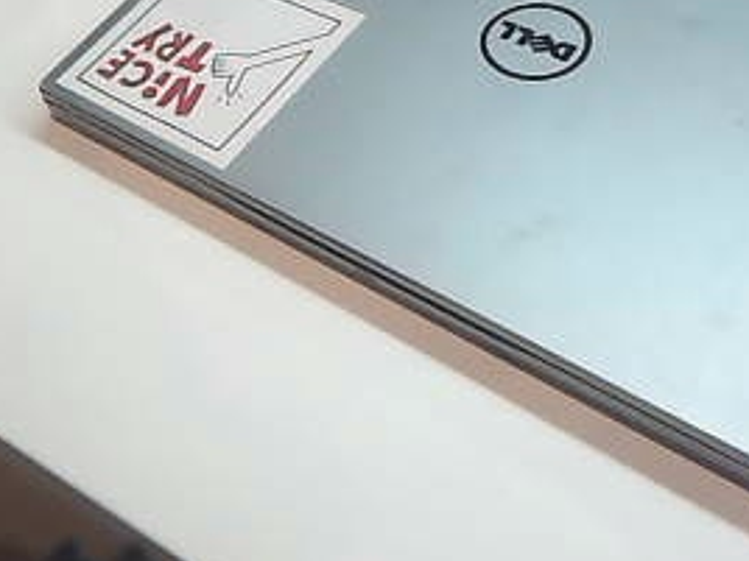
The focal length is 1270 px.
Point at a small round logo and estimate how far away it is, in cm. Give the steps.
Location: (537, 40)
Edges: (482, 41), (591, 41)
Apparent size = 591 - 482 = 109 px
Physical size ≈ 3.9 cm
Depth = focal length * physical size / apparent size = 1270 * 3.9 / 109 = 45.4 cm
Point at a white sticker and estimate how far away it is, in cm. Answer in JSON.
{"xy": [222, 46], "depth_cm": 50.6}
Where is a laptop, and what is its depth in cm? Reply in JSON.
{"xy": [694, 138], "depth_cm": 43.1}
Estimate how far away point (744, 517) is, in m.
0.363
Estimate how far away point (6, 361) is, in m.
0.447
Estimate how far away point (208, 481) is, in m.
0.402
